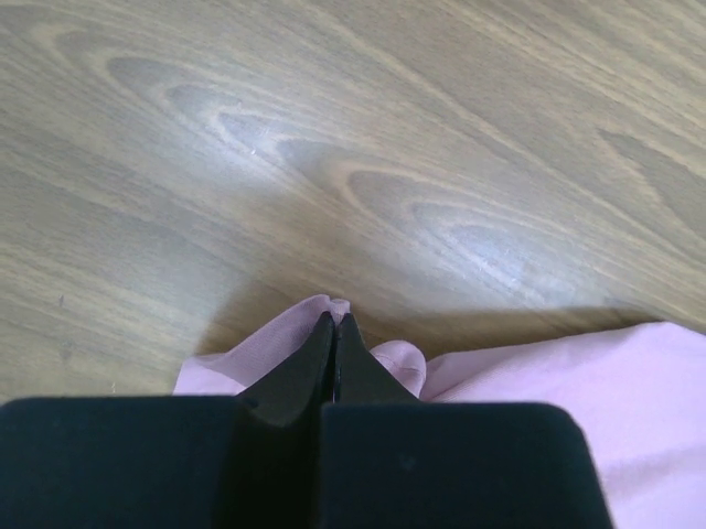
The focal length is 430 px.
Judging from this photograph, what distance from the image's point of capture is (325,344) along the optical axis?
11.2 cm

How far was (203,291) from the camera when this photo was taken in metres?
0.20

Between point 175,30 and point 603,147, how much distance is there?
207mm

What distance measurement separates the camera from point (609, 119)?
212mm

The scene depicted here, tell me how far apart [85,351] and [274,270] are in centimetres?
9.6

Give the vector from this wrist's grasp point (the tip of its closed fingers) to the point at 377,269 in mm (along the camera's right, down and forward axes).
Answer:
(17, -19, 62)

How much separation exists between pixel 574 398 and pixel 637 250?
0.09 meters

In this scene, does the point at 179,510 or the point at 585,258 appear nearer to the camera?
the point at 179,510

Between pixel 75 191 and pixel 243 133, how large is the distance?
0.255 ft

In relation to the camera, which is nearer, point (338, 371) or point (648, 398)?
point (338, 371)

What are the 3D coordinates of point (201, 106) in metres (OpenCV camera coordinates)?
(-0.068, -0.072, 0.188)

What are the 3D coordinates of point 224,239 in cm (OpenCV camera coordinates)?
(-6.1, -1.4, 20.0)

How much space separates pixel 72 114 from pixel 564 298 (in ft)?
0.82

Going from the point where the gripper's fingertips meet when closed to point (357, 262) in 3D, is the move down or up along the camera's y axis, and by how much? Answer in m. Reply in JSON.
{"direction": "up", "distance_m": 0.022}

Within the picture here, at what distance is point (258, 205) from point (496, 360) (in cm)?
14.2

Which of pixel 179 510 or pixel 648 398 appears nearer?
pixel 179 510

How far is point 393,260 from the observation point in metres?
0.21

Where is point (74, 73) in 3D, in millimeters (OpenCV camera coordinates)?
(-119, -83, 180)

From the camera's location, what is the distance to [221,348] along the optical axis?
0.683ft

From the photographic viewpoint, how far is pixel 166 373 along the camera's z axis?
0.21 m

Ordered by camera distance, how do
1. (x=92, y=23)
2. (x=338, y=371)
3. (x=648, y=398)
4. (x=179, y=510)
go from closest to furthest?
1. (x=179, y=510)
2. (x=338, y=371)
3. (x=92, y=23)
4. (x=648, y=398)

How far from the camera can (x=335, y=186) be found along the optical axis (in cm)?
20.2

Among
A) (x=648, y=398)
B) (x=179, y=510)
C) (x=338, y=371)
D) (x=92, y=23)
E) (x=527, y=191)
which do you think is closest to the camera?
(x=179, y=510)

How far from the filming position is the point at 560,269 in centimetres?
22.3

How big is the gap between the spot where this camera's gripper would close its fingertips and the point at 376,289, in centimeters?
6.6

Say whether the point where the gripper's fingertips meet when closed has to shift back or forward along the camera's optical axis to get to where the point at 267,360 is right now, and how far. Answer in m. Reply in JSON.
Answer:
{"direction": "forward", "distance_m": 0.037}

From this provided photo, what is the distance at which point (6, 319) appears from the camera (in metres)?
0.19
